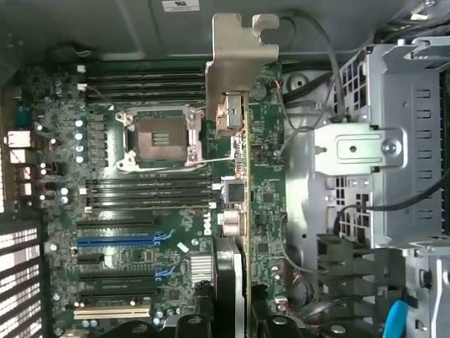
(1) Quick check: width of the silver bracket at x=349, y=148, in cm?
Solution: Something like 4.8 cm.
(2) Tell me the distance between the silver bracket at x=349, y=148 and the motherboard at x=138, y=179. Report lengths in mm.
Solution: About 227 mm apart.
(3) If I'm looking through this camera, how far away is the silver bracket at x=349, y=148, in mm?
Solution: 308 mm.
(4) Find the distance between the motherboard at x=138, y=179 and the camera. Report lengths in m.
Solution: Its depth is about 0.382 m.
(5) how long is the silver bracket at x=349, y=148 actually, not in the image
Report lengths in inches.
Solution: Roughly 3.3 in at its longest.
